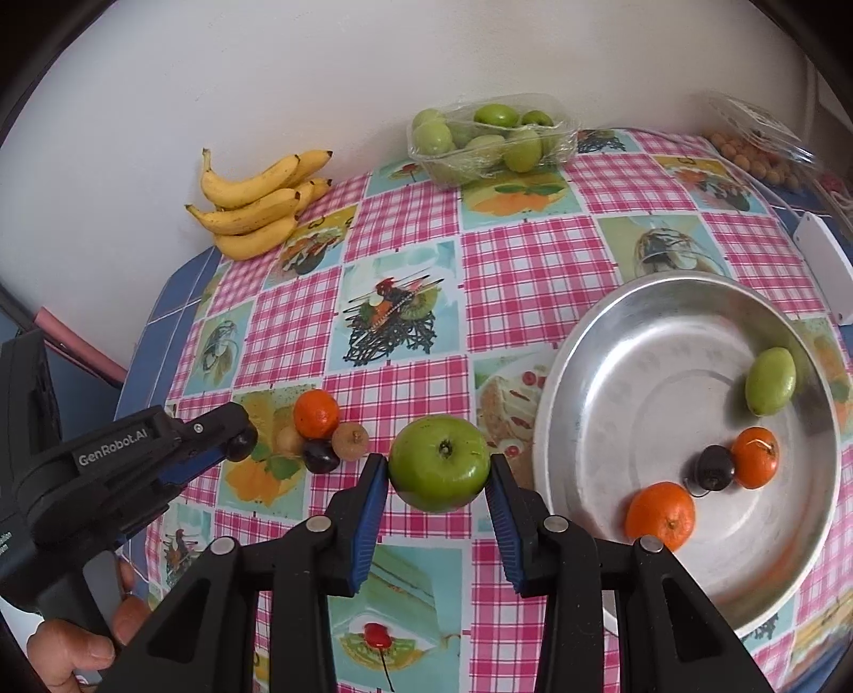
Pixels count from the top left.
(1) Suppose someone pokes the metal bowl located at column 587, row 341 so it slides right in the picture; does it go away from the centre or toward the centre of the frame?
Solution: Away from the centre
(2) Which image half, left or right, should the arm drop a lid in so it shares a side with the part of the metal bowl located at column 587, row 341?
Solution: Right
